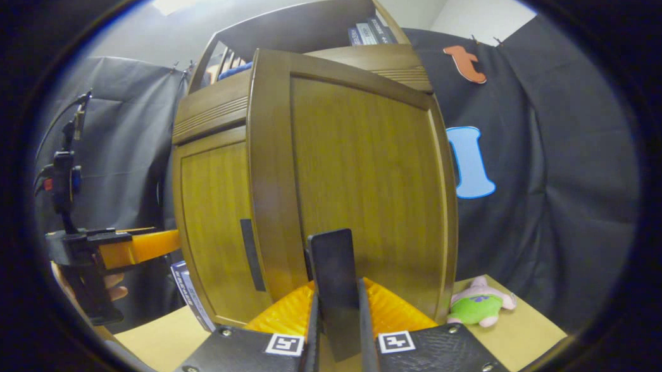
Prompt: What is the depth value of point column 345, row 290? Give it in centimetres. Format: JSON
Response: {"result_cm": 11.6}

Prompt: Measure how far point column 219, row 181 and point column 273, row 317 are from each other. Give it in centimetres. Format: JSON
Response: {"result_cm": 32.8}

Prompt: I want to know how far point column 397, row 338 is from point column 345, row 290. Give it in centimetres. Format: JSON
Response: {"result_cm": 6.1}

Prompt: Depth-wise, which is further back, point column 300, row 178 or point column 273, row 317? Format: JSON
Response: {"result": "point column 300, row 178"}

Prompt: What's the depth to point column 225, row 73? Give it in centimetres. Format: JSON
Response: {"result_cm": 37.4}

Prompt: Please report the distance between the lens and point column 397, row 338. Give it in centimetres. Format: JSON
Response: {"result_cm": 5.7}

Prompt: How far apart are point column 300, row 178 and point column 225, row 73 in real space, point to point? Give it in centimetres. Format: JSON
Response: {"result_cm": 44.3}

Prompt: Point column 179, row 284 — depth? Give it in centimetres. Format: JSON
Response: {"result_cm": 36.2}

